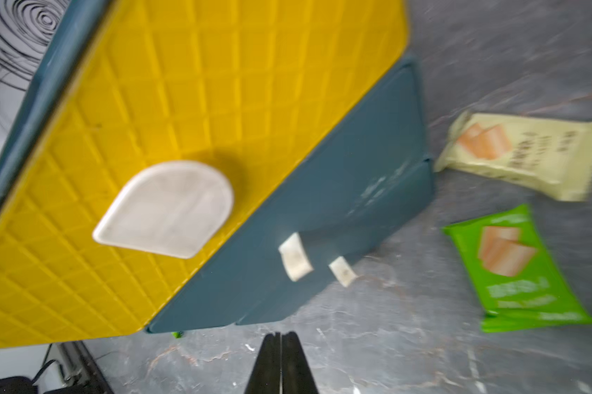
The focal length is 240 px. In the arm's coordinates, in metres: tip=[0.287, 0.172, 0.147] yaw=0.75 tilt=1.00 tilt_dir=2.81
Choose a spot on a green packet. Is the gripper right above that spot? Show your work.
Green packet: pixel (527, 297)
Going straight down, the gripper lands at: (378, 327)
Offset right in the image: about 0.097 m
Offset up in the image: about 0.020 m
Image right, in the arm's axes = (cos(yaw), sin(yaw)) = (cos(0.75), sin(0.75)) = (0.732, 0.682)
Image up, in the arm's axes = (-sin(yaw), cos(yaw)) = (-0.682, 0.732)
Move = offset right * image right + offset up * image up = 0.097 * (0.732, 0.682) + 0.020 * (-0.682, 0.732) = (0.057, 0.081) m
Goal = tip + move = (0.287, 0.172) + (0.057, 0.081) = (0.344, 0.253) m
Distance to move = sqrt(0.057^2 + 0.081^2) = 0.099 m
Lined up (within 0.02 m)? 0.099 >= 0.02, so no
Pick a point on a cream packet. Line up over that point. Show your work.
Cream packet: pixel (544, 154)
Going straight down, the gripper lands at: (378, 327)
Offset right in the image: about 0.128 m
Offset up in the image: about 0.106 m
Image right, in the arm's axes = (cos(yaw), sin(yaw)) = (cos(0.75), sin(0.75)) = (0.732, 0.682)
Image up, in the arm's axes = (-sin(yaw), cos(yaw)) = (-0.682, 0.732)
Move = offset right * image right + offset up * image up = 0.128 * (0.732, 0.682) + 0.106 * (-0.682, 0.732) = (0.021, 0.165) m
Goal = tip + move = (0.287, 0.172) + (0.021, 0.165) = (0.308, 0.337) m
Distance to move = sqrt(0.021^2 + 0.165^2) = 0.166 m
Lined up already (within 0.02 m)? 0.166 >= 0.02, so no
